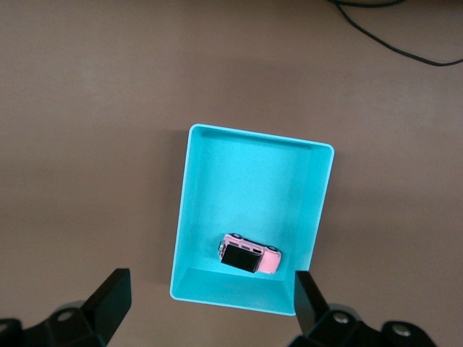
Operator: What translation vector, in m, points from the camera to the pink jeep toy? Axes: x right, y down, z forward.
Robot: 0.022, 0.155, 0.539
